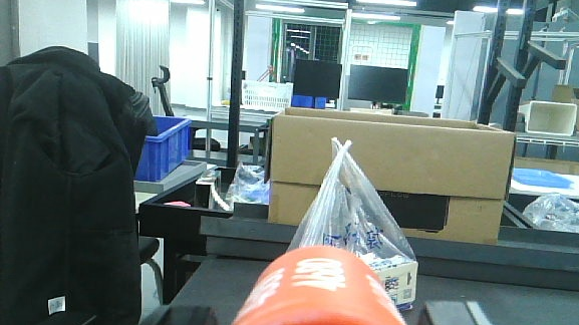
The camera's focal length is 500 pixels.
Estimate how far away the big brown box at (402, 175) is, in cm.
94.9
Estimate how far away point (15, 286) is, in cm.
92.3
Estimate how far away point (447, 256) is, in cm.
94.6
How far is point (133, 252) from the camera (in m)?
1.061
